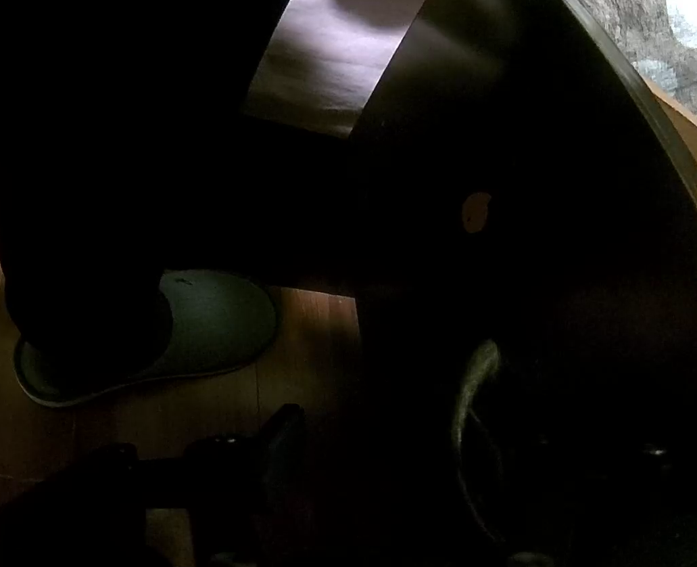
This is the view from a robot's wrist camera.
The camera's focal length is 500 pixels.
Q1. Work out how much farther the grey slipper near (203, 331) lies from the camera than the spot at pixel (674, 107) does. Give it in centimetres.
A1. Roughly 14.6 cm farther from the camera.

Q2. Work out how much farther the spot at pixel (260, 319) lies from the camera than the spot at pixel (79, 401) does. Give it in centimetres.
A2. Roughly 10.5 cm farther from the camera.

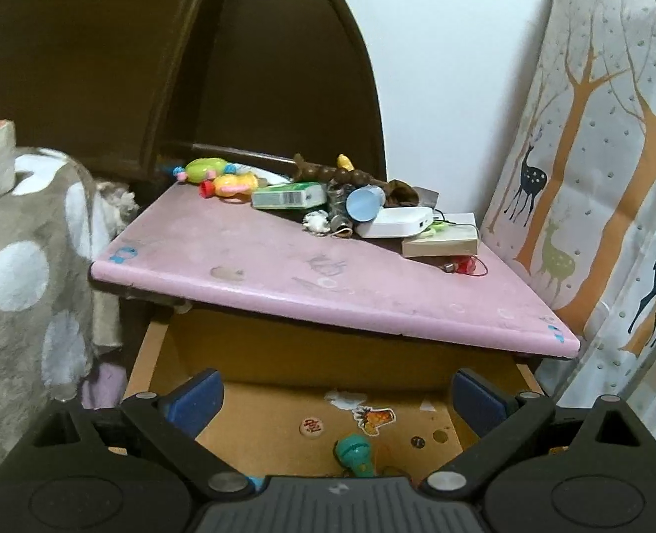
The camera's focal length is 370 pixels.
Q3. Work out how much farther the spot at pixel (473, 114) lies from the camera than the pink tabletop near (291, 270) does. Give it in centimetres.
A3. Roughly 28.4 cm farther from the camera.

